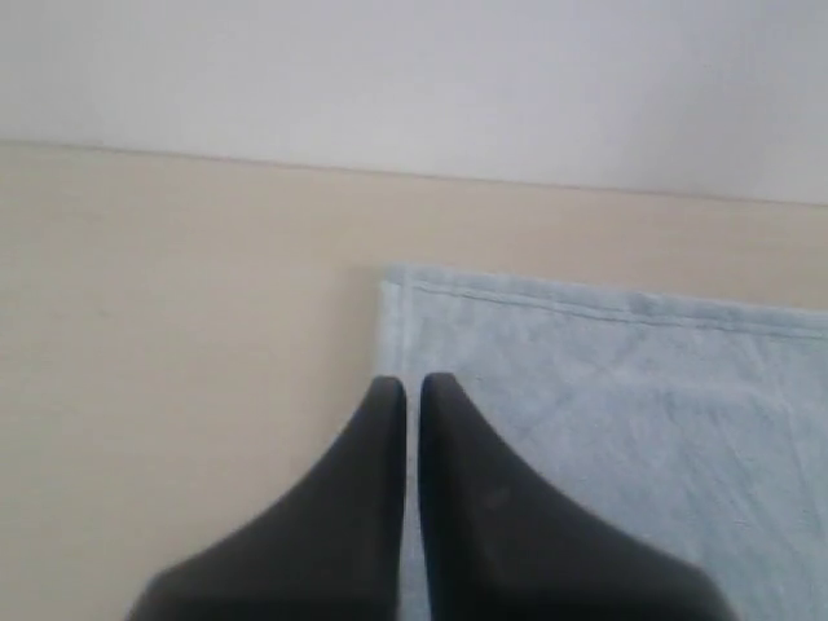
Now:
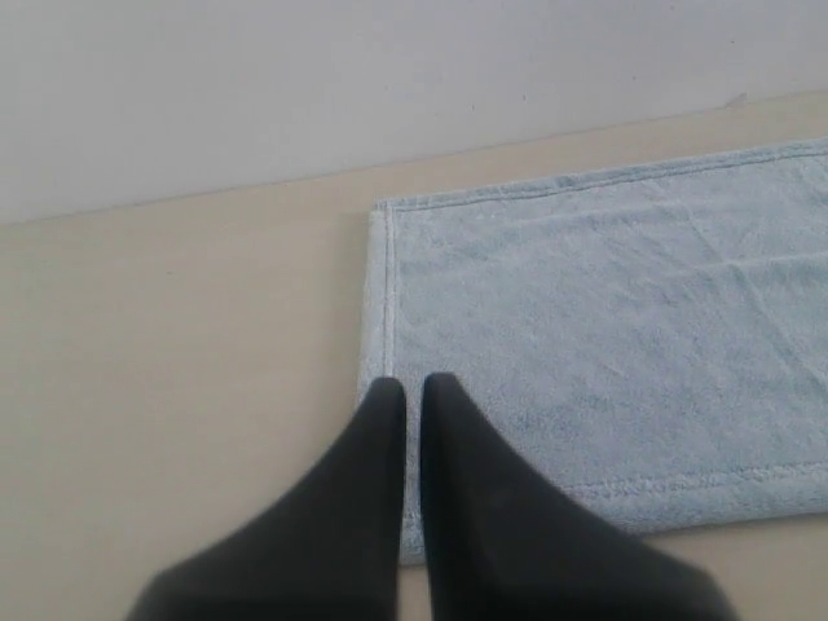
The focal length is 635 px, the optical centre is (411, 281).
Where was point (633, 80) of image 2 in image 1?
[757, 164]
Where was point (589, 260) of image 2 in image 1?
[656, 487]
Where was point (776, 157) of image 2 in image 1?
out of view
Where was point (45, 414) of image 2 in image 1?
out of view
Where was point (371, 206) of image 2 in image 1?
[385, 268]
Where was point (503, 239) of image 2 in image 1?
[549, 402]
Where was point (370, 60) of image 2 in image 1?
[426, 66]
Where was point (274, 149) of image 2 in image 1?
[271, 138]
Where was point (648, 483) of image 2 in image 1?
out of view
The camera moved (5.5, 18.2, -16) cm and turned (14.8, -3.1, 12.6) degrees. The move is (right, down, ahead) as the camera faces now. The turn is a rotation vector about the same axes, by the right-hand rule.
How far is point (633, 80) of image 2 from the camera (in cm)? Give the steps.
Match in image 1: (757, 164)
Lens distortion: small
With the camera's turn undone = (757, 164) rotated by (-14.8, 3.1, -12.6) degrees = (775, 251)
Parallax in y = 251 − 80 = 171 px
Pixels from centre = 251 − 281 = -30 px
Depth = (focal length × move down − pixels from centre × move ahead) ÷ parallax = (635 × 18.2 − (-30) × (-16)) ÷ 171 = (11557 − 480) ÷ 171 = 11077 ÷ 171 = 64.8 cm
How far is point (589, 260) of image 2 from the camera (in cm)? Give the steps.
Match in image 1: (656, 487)
Lens distortion: small
With the camera's turn undone = (656, 487) rotated by (-14.8, 3.1, -12.6) degrees = (793, 621)
Parallax in y = 621 − 260 = 361 px
Pixels from centre = 621 − 281 = 340 px
Depth = (focal length × move down − pixels from centre × move ahead) ÷ parallax = (635 × 18.2 − 340 × (-16)) ÷ 361 = (11557 − (-5440)) ÷ 361 = 16997 ÷ 361 = 47.1 cm
